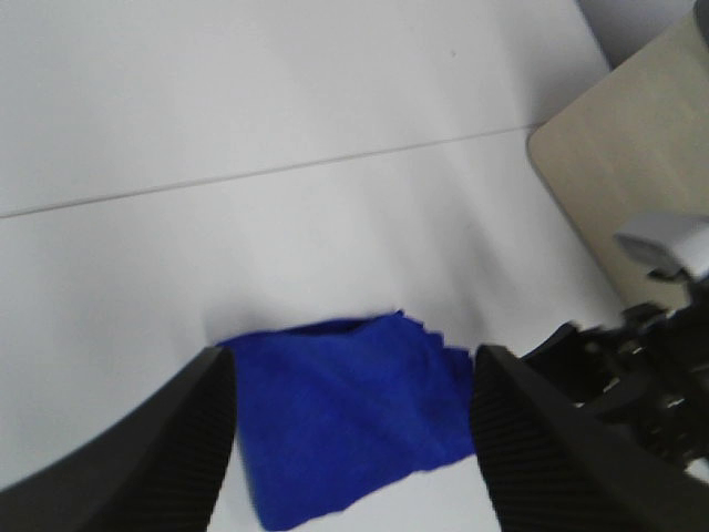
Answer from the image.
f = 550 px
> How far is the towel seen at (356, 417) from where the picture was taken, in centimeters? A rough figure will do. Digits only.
34
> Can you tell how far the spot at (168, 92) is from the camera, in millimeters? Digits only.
396
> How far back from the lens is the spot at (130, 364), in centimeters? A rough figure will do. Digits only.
33
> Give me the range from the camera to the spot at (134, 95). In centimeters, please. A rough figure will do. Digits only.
38
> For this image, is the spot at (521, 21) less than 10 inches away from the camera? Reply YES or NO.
NO
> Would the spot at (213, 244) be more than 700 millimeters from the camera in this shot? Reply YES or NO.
NO
